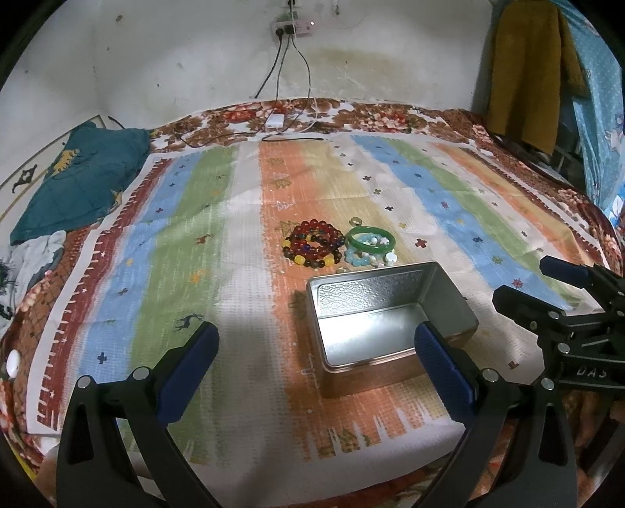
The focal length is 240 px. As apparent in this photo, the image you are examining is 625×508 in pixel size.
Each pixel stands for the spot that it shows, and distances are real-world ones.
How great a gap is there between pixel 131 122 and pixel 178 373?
4.319 ft

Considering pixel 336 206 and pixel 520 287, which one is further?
pixel 336 206

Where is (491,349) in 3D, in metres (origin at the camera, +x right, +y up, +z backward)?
(0.194, -0.101, -0.202)

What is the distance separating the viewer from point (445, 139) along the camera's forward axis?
881 millimetres

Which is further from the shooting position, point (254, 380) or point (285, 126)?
point (285, 126)

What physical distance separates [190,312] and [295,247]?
17.1 centimetres

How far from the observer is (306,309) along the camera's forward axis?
27.2 cm

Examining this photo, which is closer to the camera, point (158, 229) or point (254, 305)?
point (254, 305)

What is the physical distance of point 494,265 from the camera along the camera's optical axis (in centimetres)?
32.4

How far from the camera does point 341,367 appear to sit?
0.16 metres

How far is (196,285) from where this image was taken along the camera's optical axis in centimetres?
28.7

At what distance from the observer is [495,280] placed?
299 mm

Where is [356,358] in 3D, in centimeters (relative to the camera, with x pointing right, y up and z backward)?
(4.0, -10.1, -22.6)

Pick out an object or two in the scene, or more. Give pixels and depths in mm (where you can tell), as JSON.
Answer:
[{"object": "mustard garment", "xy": [524, 74]}, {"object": "green bangle", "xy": [370, 238]}, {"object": "small ring", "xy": [356, 222]}, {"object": "teal cushion", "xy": [82, 180]}, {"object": "striped cloth", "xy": [195, 242], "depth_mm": 352}, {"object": "white charger", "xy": [274, 122], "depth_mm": 830}]

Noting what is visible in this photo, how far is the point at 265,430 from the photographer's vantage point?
16.6cm

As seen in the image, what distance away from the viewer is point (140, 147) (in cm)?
62.8

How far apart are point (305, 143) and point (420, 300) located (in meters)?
0.61

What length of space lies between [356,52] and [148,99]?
997mm
